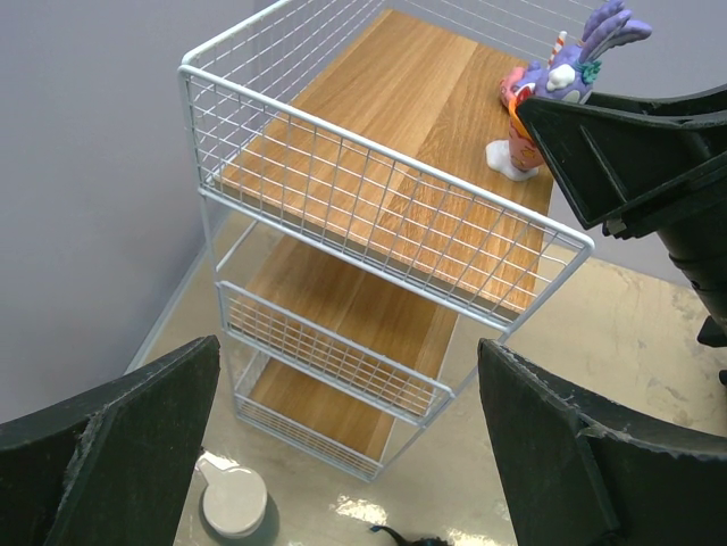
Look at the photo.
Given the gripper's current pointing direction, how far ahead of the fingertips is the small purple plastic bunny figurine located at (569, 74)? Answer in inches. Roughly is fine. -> Estimated 7 in.
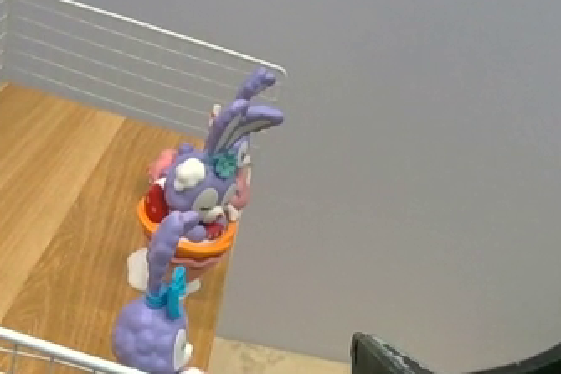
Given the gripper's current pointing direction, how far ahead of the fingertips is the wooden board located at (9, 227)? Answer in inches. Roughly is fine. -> Estimated 6 in.
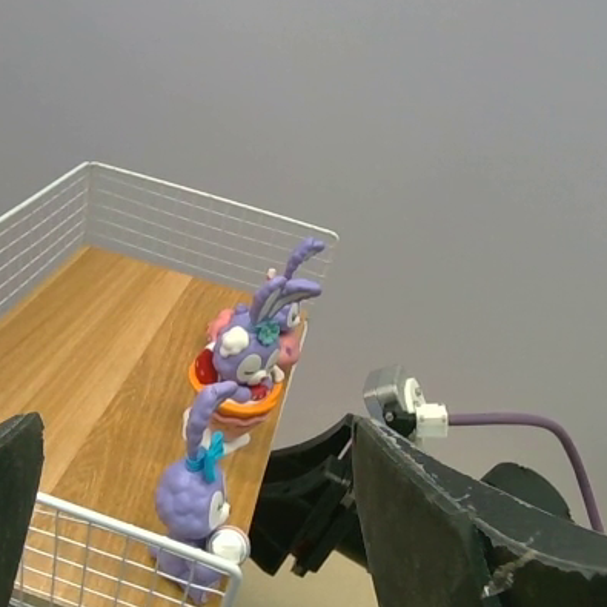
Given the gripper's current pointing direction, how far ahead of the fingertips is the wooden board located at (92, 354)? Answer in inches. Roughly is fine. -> Estimated 6 in.
